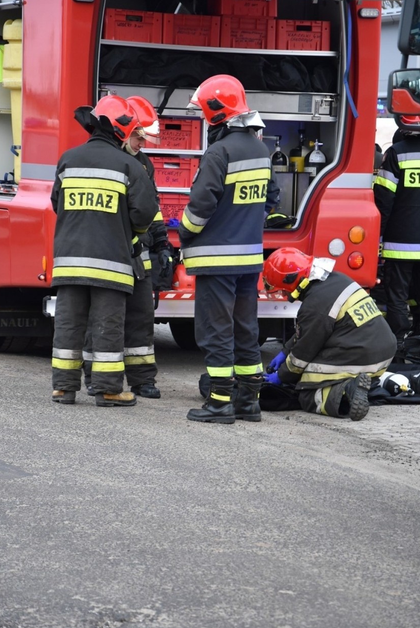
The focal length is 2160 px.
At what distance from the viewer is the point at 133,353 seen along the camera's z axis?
13.5 m

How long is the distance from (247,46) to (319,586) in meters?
9.58

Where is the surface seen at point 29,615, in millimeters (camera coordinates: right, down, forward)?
(-522, 869, 6227)

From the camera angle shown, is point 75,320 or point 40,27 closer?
point 75,320

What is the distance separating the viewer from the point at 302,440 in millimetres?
11376

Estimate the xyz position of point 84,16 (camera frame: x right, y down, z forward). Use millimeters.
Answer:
(-833, -1970, 14302)

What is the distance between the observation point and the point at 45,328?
16577 millimetres

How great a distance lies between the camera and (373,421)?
1267cm

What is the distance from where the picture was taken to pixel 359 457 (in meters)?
10.7

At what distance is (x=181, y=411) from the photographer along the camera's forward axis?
12.8 m

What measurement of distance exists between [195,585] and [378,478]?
10.1 feet

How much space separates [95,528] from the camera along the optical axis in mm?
7801

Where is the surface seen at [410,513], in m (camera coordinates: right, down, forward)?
(0.80, 0.79, 8.56)

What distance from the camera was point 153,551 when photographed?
734 centimetres

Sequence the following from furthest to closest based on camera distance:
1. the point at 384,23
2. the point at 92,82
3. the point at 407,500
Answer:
1. the point at 384,23
2. the point at 92,82
3. the point at 407,500

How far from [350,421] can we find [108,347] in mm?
1486

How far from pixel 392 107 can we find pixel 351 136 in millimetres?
7548

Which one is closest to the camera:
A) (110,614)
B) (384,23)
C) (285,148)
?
(110,614)

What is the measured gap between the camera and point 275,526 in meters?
8.02

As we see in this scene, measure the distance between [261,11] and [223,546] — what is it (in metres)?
8.94

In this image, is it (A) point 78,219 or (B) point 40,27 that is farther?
(B) point 40,27

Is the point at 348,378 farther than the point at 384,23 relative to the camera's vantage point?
No

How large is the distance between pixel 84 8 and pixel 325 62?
2720 mm
